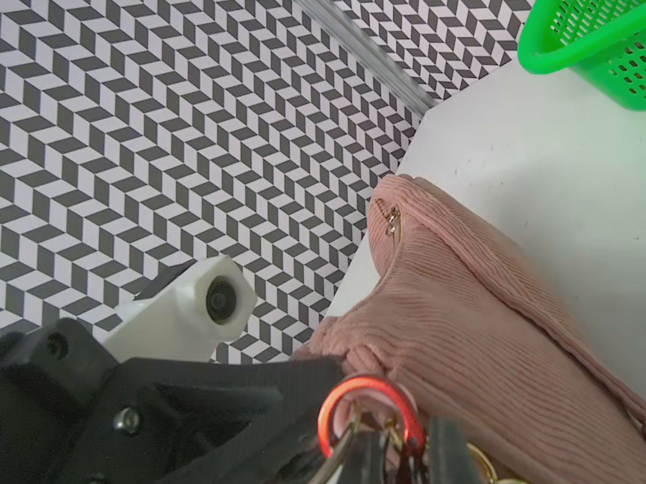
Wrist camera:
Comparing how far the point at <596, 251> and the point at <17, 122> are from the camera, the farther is the point at <17, 122>.
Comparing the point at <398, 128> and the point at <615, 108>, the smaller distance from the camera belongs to the point at <615, 108>.
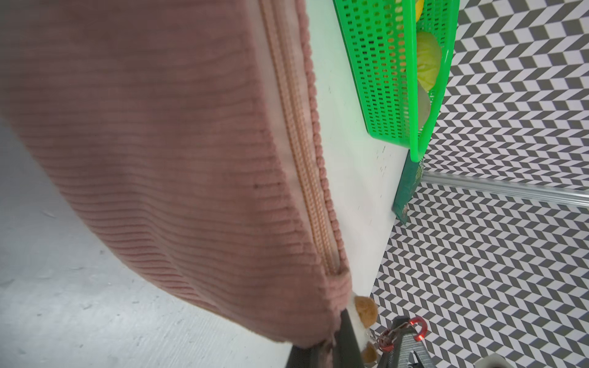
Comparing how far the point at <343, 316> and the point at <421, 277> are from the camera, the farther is the point at <421, 277>.
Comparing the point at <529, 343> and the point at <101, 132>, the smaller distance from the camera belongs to the point at <101, 132>.
